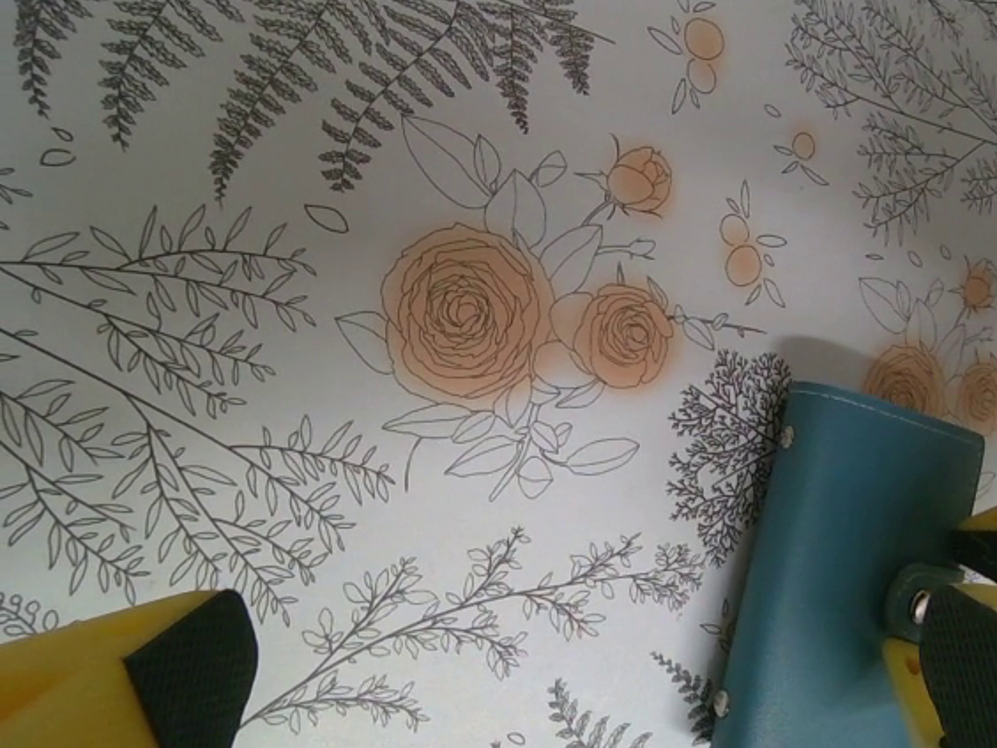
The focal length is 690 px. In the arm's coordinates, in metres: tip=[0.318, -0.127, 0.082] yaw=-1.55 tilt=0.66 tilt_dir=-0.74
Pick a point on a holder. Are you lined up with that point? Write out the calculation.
Holder: pixel (849, 605)
Where the gripper would land, going straight down: (441, 525)
Error right in the image ≈ 0.107 m
Error up in the image ≈ -0.031 m
Image right, in the arm's axes = (cos(yaw), sin(yaw)) = (cos(-1.55), sin(-1.55)) = (0.021, -1.000)
Image up, in the arm's axes = (-sin(yaw), cos(yaw)) = (1.000, 0.021)
Move = error right · image right + error up · image up = 0.107 · (0.021, -1.000) + (-0.031) · (1.000, 0.021) = (-0.029, -0.108) m
Target = tip + move = (0.318, -0.127) + (-0.029, -0.108) = (0.289, -0.235) m
Distance to move = √((-0.029)² + (-0.108)²) = 0.112 m
Lined up (within 0.02 m)? 0.112 ≥ 0.02, so no
